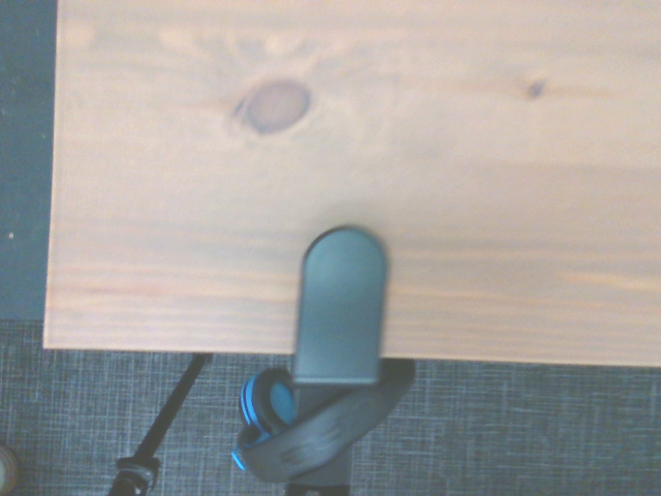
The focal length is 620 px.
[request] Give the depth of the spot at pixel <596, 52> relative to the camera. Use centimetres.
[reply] 28.1 cm
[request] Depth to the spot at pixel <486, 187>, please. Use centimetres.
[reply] 28.4 cm
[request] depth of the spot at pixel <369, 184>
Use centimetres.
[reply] 28.1 cm
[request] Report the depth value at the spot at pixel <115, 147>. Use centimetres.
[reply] 27.7 cm
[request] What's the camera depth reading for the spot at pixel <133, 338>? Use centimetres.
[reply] 27.6 cm
